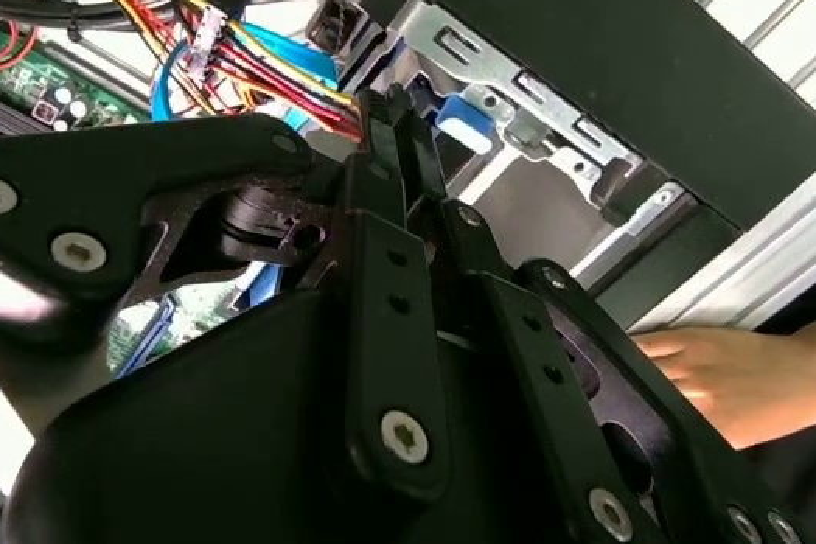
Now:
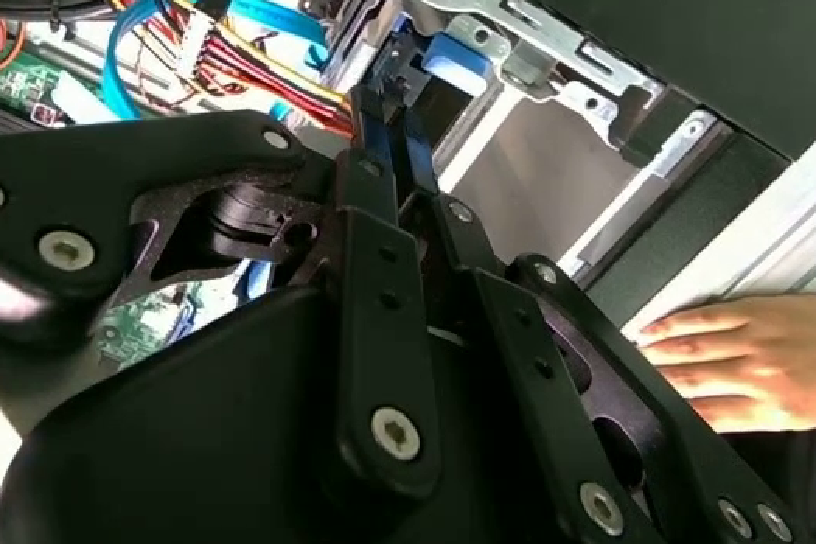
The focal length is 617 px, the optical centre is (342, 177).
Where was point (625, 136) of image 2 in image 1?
[605, 196]
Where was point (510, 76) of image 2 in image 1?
[510, 136]
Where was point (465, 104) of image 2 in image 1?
[468, 158]
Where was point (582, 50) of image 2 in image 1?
[577, 124]
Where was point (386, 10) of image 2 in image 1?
[401, 63]
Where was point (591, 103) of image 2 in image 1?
[579, 166]
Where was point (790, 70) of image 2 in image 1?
[749, 157]
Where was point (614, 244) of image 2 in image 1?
[587, 290]
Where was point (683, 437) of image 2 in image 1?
on the gripper
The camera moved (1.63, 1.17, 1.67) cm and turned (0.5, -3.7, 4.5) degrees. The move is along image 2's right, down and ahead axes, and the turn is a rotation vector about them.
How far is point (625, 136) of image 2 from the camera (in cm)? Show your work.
Match in image 1: (605, 196)
Lens distortion: small
Corrected for the turn = (605, 196) rotated by (-0.5, 3.7, -4.5) degrees = (654, 179)
Parallax in y = 179 - 136 = 43 px
Pixels from centre = 179 - 177 = 2 px
Depth = (focal length * move down - pixels from centre * move ahead) / parallax = (617 * 1.17 - 2 * 1.67) / 43 = (721.89 - 3.34) / 43 = 718.55 / 43 = 16.7 cm
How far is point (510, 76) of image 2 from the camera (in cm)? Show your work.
Match in image 1: (510, 136)
Lens distortion: small
Corrected for the turn = (510, 136) rotated by (-0.5, 3.7, -4.5) degrees = (550, 126)
Parallax in y = 126 - 76 = 50 px
Pixels from centre = 126 - 177 = -51 px
Depth = (focal length * move down - pixels from centre * move ahead) / parallax = (617 * 1.17 - (-51) * 1.67) / 50 = (721.89 - (-85.17)) / 50 = 807.06 / 50 = 16.1 cm
